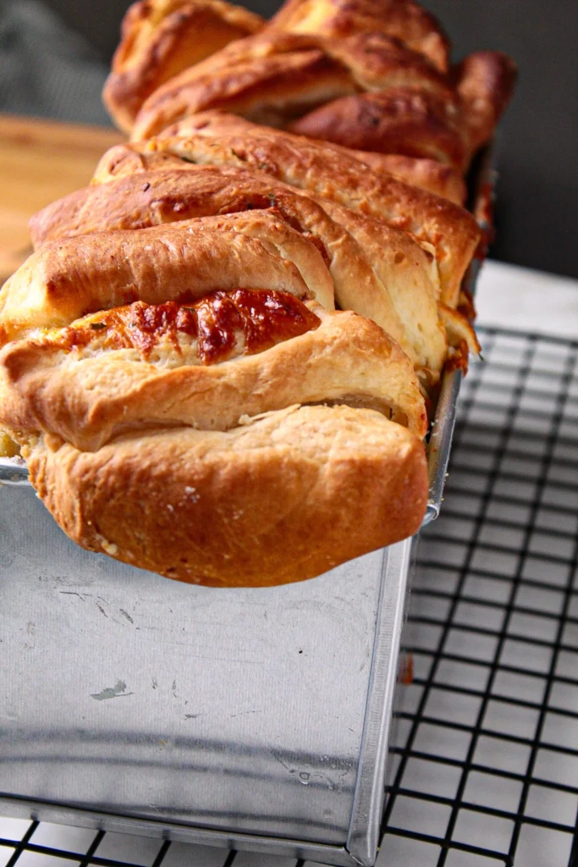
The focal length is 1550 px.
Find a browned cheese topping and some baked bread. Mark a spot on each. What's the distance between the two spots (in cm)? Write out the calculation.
Browned cheese topping: at (202, 323), depth ~ 40.5 cm
Baked bread: at (333, 227), depth ~ 45.8 cm
Gap in the image plane ~ 4.8 cm
Depth gap = 45.8 - 40.5 = 5.3 cm
Straight-line distance = sqrt(gap in the image plane**2 + depth gap**2) = sqrt(4.8**2 + 5.3**2) = 7.2 cm
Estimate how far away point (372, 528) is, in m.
0.39
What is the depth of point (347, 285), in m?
0.45
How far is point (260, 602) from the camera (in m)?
0.42
